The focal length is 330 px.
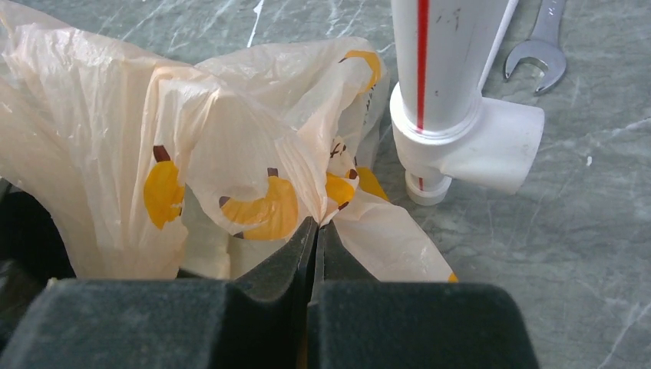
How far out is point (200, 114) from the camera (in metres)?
0.148

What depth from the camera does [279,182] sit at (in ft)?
0.530

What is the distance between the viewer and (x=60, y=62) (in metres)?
0.155

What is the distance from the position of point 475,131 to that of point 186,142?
0.411 ft

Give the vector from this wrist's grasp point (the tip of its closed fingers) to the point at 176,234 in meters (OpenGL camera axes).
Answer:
(-0.077, -0.009, -0.028)

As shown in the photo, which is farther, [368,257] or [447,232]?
[447,232]

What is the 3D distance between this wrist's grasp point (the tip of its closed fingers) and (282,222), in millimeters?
29

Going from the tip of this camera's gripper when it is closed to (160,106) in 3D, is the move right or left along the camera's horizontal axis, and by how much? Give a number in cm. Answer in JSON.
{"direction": "left", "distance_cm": 7.0}

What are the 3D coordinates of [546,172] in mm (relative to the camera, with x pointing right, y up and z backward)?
(176, 9, -270)

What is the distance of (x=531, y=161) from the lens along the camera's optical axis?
0.412 feet

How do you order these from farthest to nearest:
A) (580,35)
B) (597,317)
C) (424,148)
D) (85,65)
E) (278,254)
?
1. (580,35)
2. (597,317)
3. (85,65)
4. (424,148)
5. (278,254)

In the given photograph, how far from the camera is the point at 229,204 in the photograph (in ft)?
0.562

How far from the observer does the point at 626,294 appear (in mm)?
239

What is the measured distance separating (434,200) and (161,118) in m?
0.195

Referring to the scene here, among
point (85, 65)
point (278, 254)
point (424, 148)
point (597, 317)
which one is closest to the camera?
point (278, 254)

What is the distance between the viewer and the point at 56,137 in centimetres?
15.6

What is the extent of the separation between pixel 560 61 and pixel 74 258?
0.371 metres

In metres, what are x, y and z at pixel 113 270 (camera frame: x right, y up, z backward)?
(-0.111, -0.045, -0.168)

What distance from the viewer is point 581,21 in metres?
0.292

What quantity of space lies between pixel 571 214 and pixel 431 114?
0.222 metres

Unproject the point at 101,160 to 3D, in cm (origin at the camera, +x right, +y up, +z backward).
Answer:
(-10.7, 1.1, -15.4)

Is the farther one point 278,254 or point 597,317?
point 597,317

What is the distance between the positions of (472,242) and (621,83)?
0.181 m

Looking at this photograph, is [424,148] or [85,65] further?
[85,65]

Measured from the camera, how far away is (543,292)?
0.251 meters

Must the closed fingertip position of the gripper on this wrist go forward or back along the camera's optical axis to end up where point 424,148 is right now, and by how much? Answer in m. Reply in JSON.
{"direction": "back", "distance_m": 0.019}

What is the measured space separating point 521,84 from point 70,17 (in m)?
0.587
